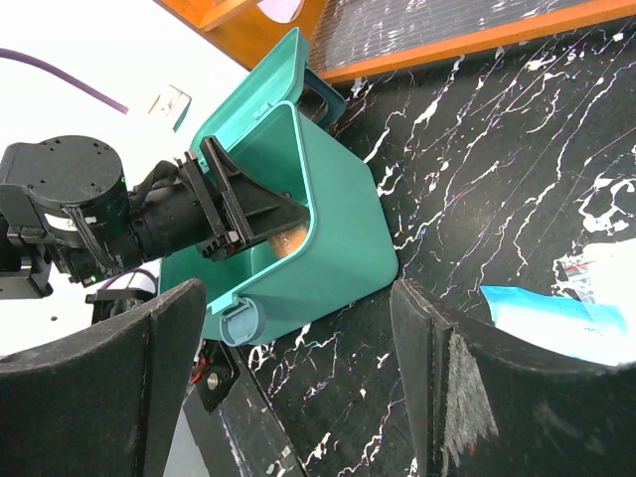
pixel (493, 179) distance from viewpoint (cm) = 32.2
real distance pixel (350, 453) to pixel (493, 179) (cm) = 26.3
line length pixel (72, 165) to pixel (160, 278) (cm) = 17.9
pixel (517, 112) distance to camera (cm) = 32.5
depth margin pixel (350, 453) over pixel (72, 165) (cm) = 9.1
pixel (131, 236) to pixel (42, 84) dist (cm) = 41.0
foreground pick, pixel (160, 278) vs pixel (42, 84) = pixel (160, 278)
